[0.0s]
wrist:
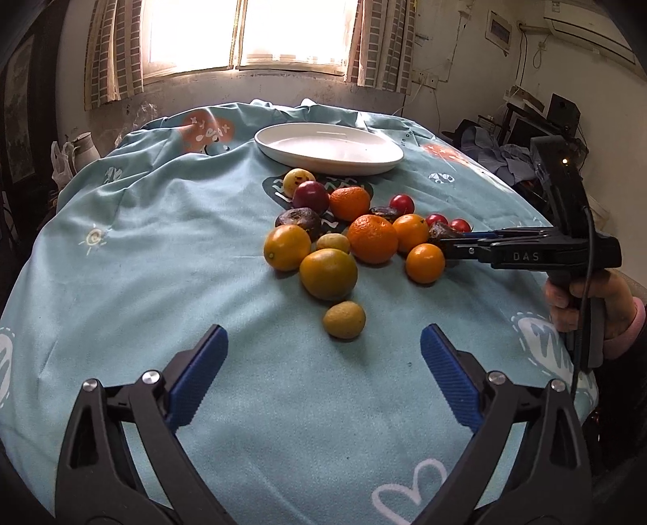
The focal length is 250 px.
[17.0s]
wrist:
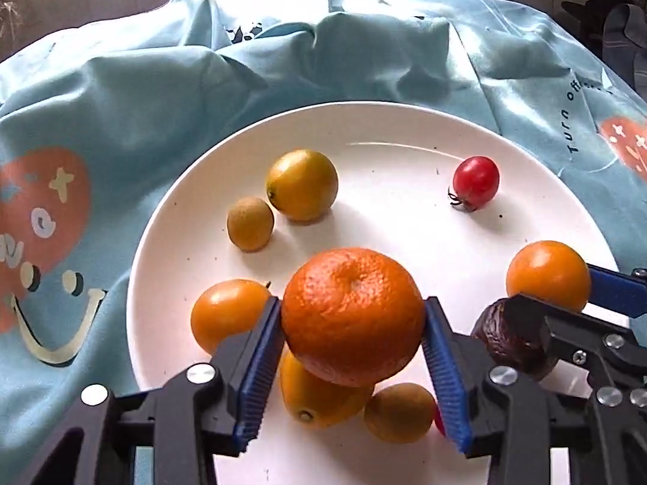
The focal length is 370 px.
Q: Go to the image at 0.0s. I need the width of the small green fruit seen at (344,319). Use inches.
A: 1.0 in.
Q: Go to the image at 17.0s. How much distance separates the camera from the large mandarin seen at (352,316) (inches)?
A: 3.9 in.
